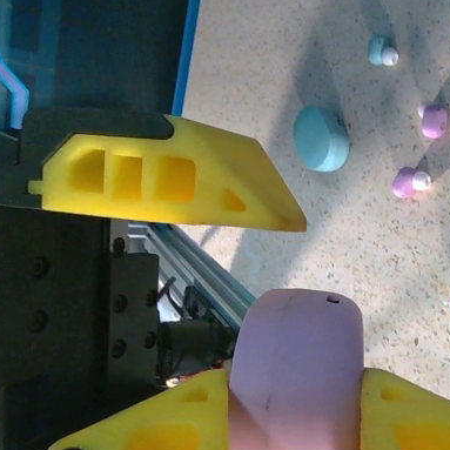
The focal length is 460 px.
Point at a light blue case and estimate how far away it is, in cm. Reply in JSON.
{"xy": [322, 139], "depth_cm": 36.2}
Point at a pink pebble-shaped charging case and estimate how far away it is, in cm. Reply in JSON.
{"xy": [293, 393], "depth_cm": 8.1}
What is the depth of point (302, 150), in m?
0.382
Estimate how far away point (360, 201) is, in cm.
36.0
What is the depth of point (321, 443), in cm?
8.0
